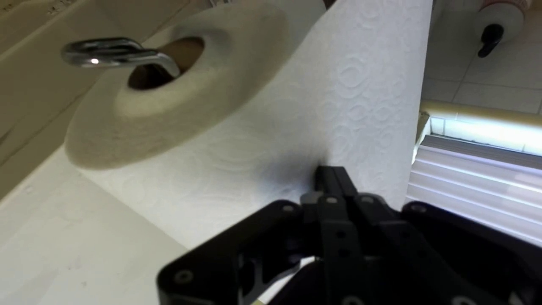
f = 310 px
estimated depth of the bent metal rod at (114, 52) (m): 0.127
front-most of the point at (7, 177), the point at (290, 257): point at (290, 257)
the point at (443, 128) depth (m): 0.518
sensor-to-point at (15, 271) distance (m): 0.199
closer to camera (the point at (12, 151) vs the point at (327, 70)): point at (327, 70)
